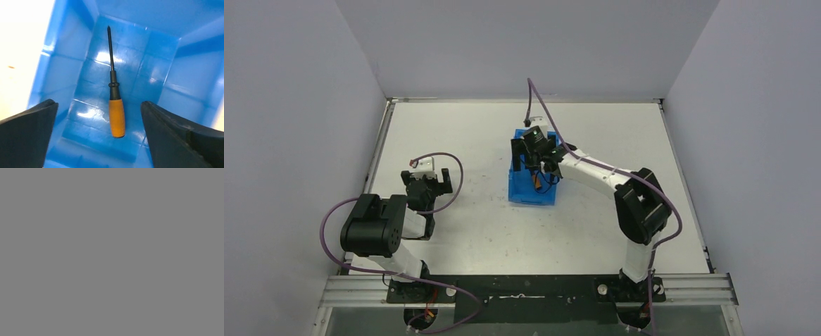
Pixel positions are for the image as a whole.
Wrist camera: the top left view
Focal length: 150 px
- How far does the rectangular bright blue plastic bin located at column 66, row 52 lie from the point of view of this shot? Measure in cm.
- 17.1 cm
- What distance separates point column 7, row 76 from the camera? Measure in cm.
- 24.3 cm
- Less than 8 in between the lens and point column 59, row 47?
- yes
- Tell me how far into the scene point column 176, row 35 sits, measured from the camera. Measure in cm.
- 22.1 cm
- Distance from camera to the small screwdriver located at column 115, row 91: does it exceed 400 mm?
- no
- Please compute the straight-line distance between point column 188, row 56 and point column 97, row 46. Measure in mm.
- 125 mm
